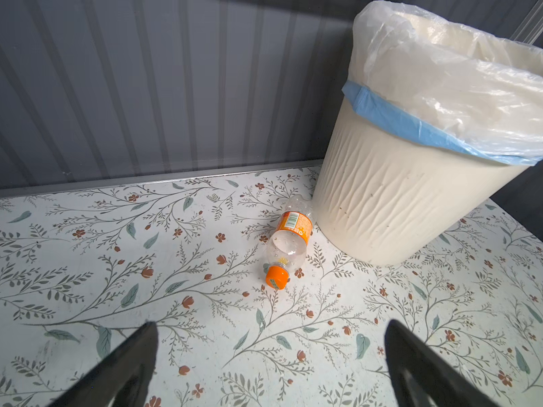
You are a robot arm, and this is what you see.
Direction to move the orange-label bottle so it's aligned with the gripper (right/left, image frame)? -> left
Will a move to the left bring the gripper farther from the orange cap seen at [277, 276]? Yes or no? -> yes
